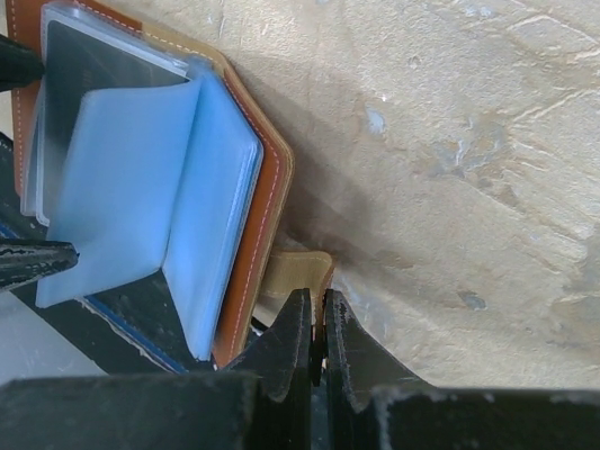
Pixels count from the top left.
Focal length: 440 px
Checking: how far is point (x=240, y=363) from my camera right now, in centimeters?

About 8.5 centimeters

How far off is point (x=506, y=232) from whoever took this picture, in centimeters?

About 13.5 centimeters

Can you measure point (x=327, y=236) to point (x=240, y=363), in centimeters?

About 9.1 centimeters

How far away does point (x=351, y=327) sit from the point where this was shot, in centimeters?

About 10.5 centimeters

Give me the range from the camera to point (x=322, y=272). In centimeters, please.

About 14.7 centimeters

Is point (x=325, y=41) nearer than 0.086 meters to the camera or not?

No

